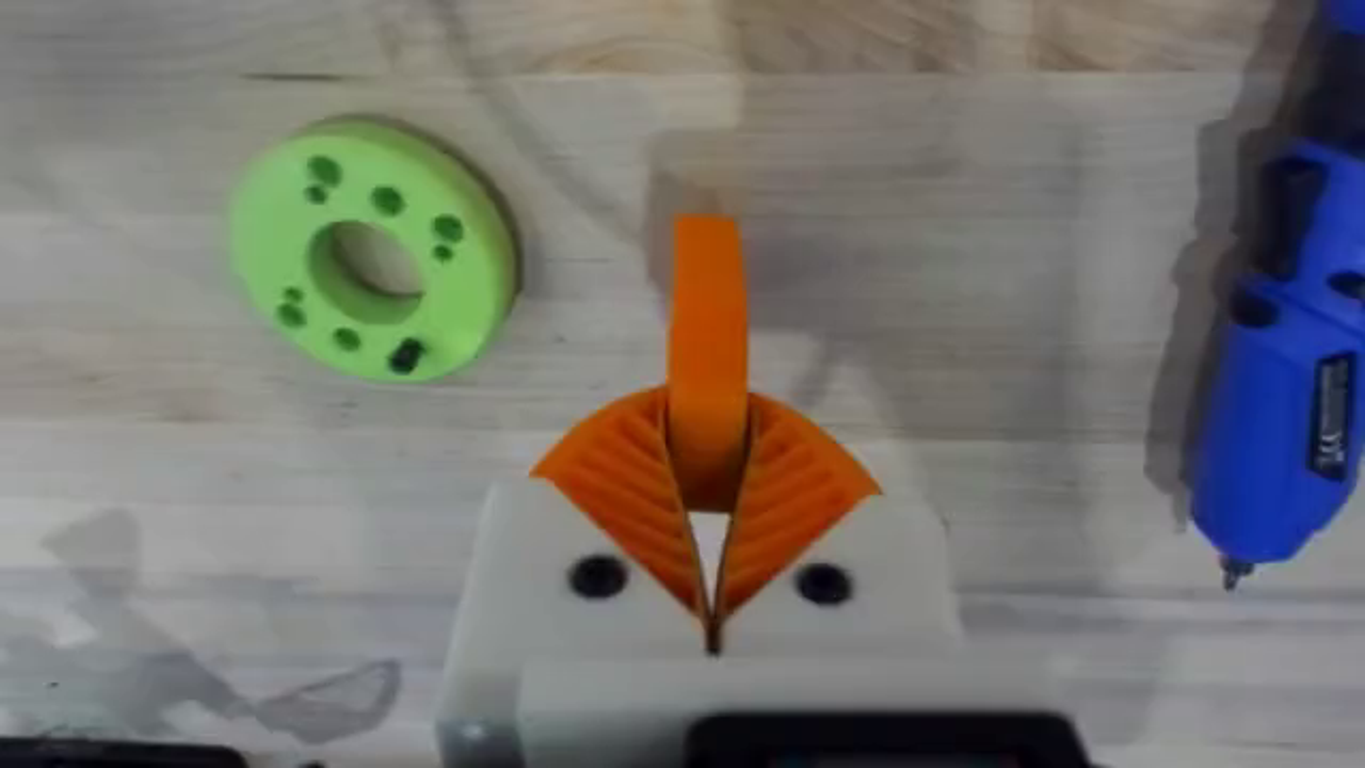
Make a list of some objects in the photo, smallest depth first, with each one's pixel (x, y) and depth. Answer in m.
- green plastic ring: [284, 208], 0.241 m
- blue electric screwdriver: [1282, 436], 0.247 m

